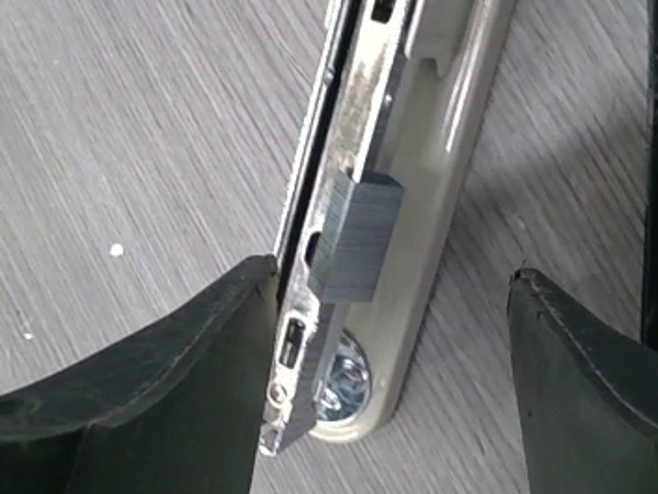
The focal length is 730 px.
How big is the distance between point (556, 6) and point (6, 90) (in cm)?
18.7

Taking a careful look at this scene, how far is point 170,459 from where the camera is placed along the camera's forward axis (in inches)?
3.50

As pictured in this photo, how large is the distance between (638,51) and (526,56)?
2.3 cm

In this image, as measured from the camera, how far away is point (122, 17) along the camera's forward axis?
0.214 m

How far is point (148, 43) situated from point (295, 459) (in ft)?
0.414

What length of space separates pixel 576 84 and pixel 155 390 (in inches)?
4.17

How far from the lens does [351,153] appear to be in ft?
0.479

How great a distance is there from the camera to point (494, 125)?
0.159 meters

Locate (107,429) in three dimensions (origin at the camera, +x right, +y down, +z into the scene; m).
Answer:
(-0.020, 0.017, 0.071)

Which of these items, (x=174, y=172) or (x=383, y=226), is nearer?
(x=383, y=226)

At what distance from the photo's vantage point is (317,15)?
0.177 m

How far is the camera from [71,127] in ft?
0.776

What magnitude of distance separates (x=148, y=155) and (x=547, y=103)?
0.399 ft

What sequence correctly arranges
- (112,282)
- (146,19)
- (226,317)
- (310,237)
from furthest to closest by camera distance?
(112,282), (146,19), (310,237), (226,317)

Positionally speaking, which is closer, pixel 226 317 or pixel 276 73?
pixel 226 317

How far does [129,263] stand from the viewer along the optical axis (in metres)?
0.236

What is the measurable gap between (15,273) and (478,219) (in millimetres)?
178

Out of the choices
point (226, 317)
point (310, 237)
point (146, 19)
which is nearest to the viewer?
point (226, 317)

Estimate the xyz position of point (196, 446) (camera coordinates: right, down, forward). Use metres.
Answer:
(-0.017, 0.026, 0.099)

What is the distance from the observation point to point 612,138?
0.145 metres

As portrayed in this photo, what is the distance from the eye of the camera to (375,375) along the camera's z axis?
0.618 feet

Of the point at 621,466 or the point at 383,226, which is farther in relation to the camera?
the point at 383,226

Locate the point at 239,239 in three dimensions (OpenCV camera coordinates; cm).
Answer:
(-2.4, -0.2, 20.8)
